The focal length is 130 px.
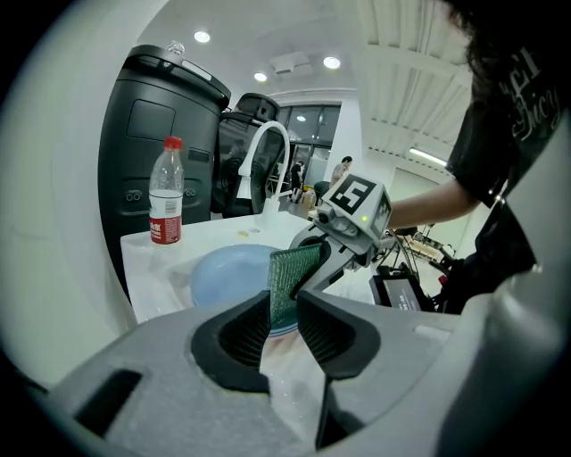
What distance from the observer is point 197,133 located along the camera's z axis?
1.410 ft

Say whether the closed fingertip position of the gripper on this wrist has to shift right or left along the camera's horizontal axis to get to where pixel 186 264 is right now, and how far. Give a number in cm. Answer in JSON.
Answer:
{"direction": "left", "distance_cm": 20.4}

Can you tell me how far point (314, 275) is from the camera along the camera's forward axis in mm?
172

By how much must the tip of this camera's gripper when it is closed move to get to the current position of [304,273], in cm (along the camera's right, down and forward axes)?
(1.8, 1.1, 6.7)

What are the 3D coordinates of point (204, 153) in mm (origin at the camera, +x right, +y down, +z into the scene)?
(-362, -325, 509)

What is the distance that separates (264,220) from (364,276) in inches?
15.36

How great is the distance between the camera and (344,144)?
4354 millimetres

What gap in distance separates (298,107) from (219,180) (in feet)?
22.595

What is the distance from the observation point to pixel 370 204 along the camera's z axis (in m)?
0.143

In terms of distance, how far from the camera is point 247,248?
0.349 metres

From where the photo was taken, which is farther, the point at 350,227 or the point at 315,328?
the point at 350,227

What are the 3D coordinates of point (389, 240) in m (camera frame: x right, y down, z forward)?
(1.885, 0.256, 2.094)

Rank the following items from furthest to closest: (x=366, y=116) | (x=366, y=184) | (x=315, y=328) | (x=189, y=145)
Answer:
(x=366, y=116) > (x=189, y=145) > (x=366, y=184) > (x=315, y=328)

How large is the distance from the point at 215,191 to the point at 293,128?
6.399m

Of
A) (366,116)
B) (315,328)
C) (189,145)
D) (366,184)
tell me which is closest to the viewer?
(315,328)

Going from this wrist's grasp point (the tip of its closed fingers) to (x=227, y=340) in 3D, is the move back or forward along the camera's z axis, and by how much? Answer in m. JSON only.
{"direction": "back", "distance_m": 0.052}

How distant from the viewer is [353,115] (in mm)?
3899

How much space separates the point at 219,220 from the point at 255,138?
27.8 cm

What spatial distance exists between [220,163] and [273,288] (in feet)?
3.055

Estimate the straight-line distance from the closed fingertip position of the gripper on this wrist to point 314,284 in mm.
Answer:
66

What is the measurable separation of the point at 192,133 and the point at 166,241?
469 mm

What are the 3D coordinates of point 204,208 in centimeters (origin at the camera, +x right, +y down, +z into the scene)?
(-41.1, -9.2, 62.3)

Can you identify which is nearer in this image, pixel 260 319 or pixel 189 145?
pixel 260 319

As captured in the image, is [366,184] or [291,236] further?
[291,236]

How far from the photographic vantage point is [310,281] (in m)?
0.169

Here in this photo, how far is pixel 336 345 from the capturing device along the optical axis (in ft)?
0.201

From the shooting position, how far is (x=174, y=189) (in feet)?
0.634
